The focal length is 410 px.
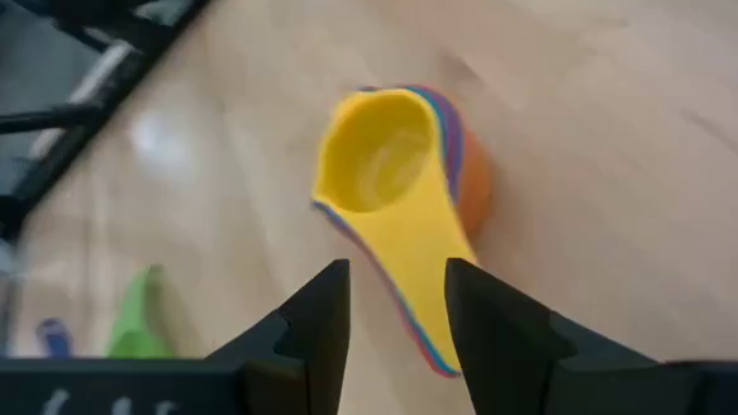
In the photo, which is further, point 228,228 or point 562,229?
point 228,228

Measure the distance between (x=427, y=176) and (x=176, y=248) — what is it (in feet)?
0.94

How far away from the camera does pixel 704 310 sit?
0.16 metres

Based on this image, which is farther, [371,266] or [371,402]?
[371,266]

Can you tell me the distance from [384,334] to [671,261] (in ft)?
0.46

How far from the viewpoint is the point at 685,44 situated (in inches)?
7.84

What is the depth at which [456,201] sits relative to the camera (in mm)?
171

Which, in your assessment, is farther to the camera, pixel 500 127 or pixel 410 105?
pixel 500 127

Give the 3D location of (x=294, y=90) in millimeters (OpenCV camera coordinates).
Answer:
(-65, -102, 354)

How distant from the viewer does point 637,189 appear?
19.0 centimetres

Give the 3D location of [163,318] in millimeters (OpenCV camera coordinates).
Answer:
(-177, 95, 347)

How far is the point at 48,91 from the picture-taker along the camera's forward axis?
11.590 feet

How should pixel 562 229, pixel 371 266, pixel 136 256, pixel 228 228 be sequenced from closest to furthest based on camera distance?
pixel 562 229, pixel 371 266, pixel 228 228, pixel 136 256

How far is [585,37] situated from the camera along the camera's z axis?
0.746 feet

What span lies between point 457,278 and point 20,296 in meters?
0.67

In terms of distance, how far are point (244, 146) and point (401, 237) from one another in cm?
24.1

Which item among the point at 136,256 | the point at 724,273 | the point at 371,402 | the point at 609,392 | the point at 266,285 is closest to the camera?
the point at 609,392

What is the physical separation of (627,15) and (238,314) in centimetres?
30.5

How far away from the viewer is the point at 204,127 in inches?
16.41

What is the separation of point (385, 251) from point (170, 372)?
141 mm

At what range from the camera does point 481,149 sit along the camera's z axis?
0.23 metres

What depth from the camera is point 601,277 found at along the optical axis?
185mm

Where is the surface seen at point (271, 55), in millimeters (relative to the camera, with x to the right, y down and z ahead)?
(-95, -148, 393)
